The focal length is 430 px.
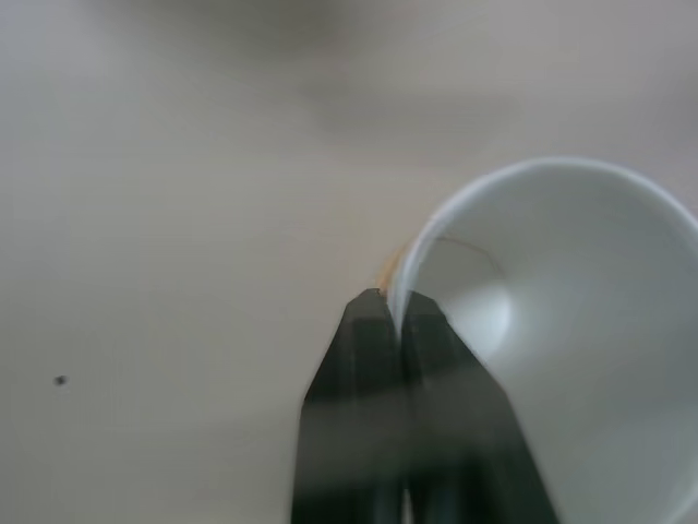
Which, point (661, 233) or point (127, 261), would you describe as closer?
point (661, 233)

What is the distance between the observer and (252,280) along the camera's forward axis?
15.5cm

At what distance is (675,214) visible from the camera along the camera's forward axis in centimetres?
9.8

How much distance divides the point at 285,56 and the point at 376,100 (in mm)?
37

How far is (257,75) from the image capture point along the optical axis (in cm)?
15.2

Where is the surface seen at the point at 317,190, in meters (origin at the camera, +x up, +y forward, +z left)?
(0.027, 0.160, 0.010)

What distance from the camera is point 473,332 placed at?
15.1 cm

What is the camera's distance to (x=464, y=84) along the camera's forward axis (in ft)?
0.56

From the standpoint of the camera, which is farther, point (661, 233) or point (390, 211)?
point (390, 211)

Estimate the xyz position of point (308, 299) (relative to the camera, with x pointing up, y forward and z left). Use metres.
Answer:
(-0.014, 0.160, 0.013)

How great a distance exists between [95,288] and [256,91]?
8.8 centimetres

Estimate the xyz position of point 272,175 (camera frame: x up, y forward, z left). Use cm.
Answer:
(3.1, 15.5, 2.6)

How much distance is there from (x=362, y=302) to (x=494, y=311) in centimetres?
8.5

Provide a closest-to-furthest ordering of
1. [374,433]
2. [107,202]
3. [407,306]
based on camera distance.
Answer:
[374,433]
[407,306]
[107,202]

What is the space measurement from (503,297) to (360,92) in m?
0.09

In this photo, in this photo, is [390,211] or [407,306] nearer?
[407,306]

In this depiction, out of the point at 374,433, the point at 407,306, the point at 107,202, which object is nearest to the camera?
the point at 374,433

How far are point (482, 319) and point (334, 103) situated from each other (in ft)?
0.31

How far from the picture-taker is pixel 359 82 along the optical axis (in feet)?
0.53

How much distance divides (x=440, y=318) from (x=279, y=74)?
4.54 inches

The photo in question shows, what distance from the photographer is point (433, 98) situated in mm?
168

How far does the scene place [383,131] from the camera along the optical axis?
0.16 metres

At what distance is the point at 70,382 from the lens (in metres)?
0.14
